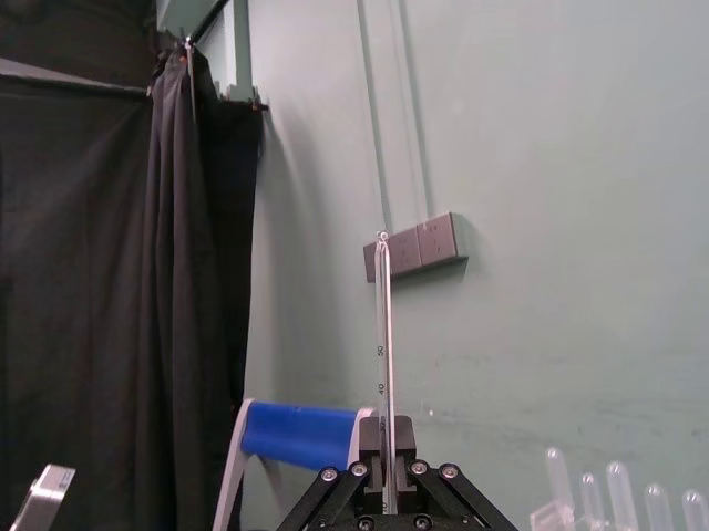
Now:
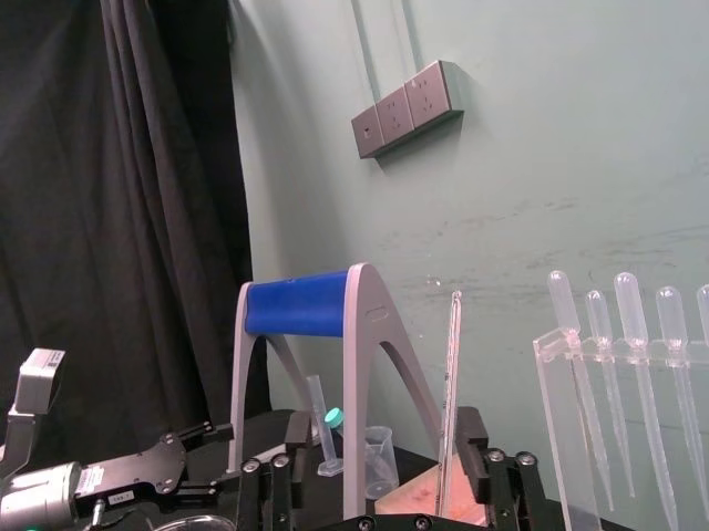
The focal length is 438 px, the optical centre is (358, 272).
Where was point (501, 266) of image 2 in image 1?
[494, 406]
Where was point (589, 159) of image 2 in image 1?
[580, 321]
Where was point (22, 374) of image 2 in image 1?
[34, 493]
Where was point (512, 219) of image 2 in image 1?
[507, 363]
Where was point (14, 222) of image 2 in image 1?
[24, 298]
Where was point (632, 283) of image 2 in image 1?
[622, 476]
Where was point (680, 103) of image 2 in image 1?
[659, 287]
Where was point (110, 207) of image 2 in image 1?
[119, 293]
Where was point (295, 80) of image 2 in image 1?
[314, 200]
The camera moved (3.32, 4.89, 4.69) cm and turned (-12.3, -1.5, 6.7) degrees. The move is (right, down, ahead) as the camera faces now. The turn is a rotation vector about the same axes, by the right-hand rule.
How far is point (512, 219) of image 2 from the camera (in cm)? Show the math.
In image 1: (507, 363)
Lens distortion: small
Without the rotation = (507, 363) rotated by (12.3, 1.5, -6.7) degrees = (521, 250)
Parallax in y = 250 − 219 = 31 px
Pixels from centre = 250 − 272 = -22 px
Depth = (focal length × move down − pixels from centre × move ahead) / parallax = (438 × 4.89 − (-22) × 4.69) / 31 = (2141.82 − (-103.18)) / 31 = 2245 / 31 = 72.4 cm
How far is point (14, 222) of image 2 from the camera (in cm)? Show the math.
In image 1: (24, 298)
Lens distortion: small
Without the rotation = (24, 298) rotated by (12.3, 1.5, -6.7) degrees = (41, 242)
Parallax in x = 41 − 14 = 27 px
Pixels from centre = 41 − 358 = -317 px
Depth = (focal length × move right − pixels from centre × move ahead) / parallax = (438 × 3.32 − (-317) × 4.69) / 27 = (1454.16 − (-1486.73)) / 27 = 2940.89 / 27 = 108.9 cm
